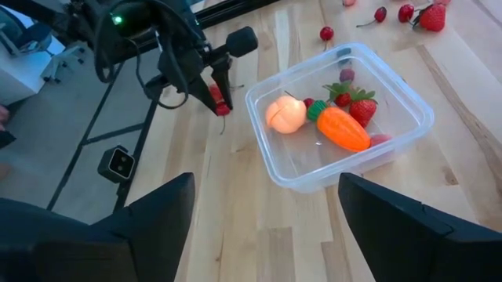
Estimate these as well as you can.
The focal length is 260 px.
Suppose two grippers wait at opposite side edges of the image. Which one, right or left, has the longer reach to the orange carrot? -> left
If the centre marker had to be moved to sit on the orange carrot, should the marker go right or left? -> right
